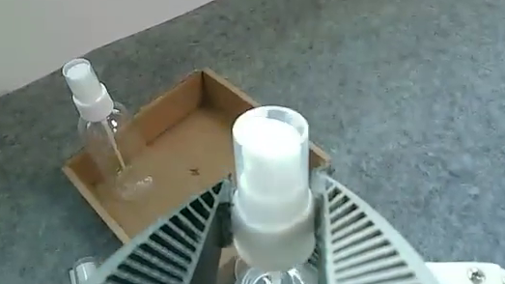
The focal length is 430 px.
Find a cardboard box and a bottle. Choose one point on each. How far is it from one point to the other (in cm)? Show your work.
Cardboard box: at (184, 125), depth ≈ 41.5 cm
Bottle: at (112, 139), depth ≈ 31.5 cm
Offset in the image plane ≈ 4.0 cm
Depth offset = 41.5 − 31.5 = 10.0 cm
Straight-line distance = √(offset in the image plane² + depth offset²) = √(4.0² + 10.0²) = 10.8 cm
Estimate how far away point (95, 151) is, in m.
0.321
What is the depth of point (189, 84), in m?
0.403
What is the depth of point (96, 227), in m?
0.357
